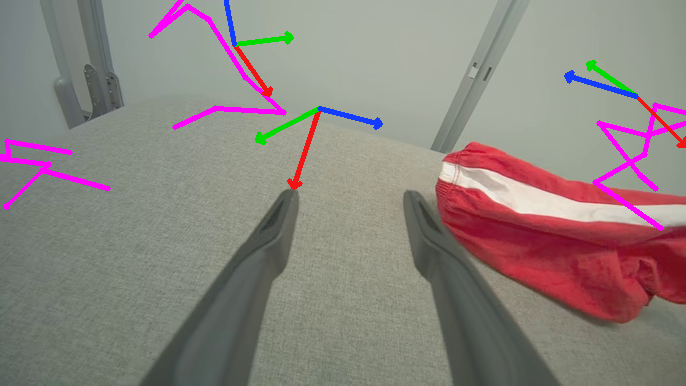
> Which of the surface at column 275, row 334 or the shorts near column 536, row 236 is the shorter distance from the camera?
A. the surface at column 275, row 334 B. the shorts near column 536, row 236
A.
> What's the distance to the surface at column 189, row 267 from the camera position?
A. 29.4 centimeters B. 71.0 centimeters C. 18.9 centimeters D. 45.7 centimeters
C.
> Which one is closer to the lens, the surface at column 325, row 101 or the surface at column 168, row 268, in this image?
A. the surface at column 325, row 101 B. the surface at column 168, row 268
B.
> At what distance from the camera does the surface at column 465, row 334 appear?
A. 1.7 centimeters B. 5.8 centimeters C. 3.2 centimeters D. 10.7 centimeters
B.
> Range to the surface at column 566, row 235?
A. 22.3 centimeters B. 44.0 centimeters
A.
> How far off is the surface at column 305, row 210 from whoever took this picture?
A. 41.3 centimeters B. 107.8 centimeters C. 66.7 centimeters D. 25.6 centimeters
D.
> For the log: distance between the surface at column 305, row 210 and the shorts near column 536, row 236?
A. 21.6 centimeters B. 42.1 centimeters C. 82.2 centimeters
A.
